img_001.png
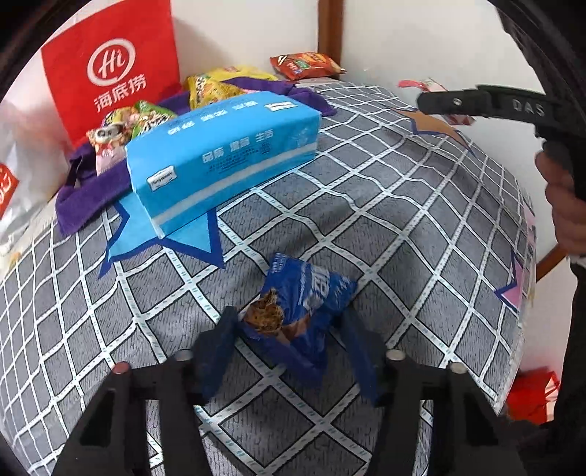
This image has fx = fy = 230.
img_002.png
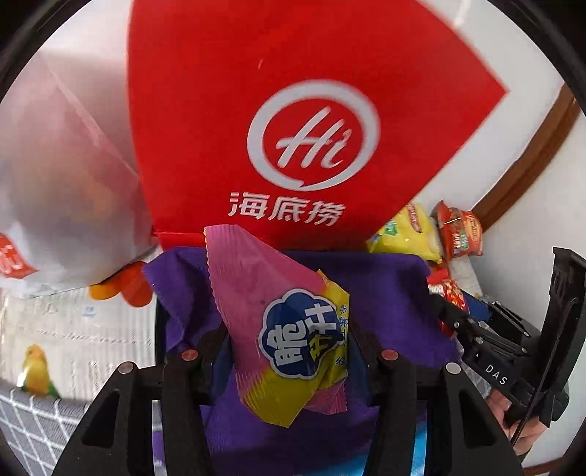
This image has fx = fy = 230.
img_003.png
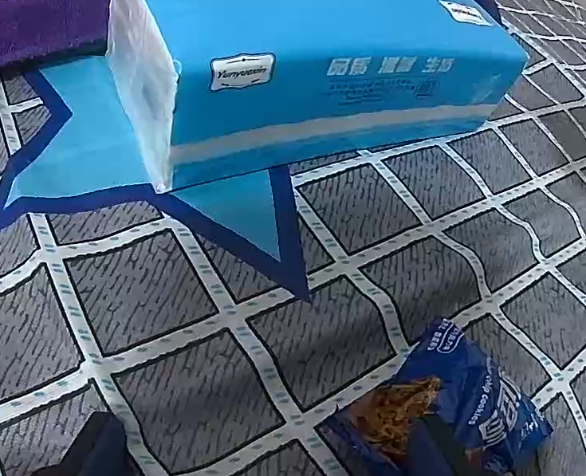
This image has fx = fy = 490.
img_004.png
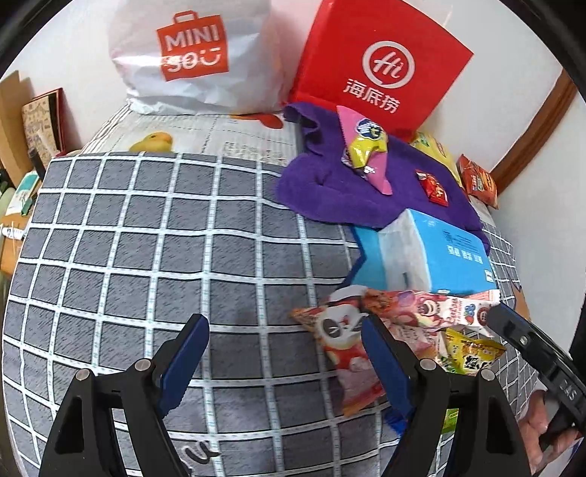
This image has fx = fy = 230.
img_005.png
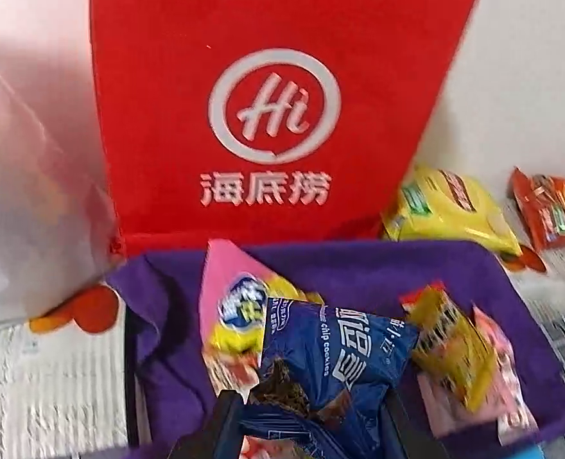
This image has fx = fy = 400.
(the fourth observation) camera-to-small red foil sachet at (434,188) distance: 0.339 metres
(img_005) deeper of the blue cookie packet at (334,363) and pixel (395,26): pixel (395,26)
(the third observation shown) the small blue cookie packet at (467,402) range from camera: 0.124 metres
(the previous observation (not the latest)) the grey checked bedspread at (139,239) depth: 0.163 metres
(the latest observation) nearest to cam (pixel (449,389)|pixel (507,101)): pixel (449,389)
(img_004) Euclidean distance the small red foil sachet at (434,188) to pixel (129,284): 0.432 metres
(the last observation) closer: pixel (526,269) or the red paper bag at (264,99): the red paper bag at (264,99)
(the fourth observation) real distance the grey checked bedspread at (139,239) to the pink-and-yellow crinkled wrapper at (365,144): 0.267 metres
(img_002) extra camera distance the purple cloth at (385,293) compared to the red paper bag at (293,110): 0.166 metres
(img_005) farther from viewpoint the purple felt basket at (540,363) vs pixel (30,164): the purple felt basket at (540,363)
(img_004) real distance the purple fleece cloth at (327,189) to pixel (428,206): 0.225 metres
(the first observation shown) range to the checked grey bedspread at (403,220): 0.158 metres
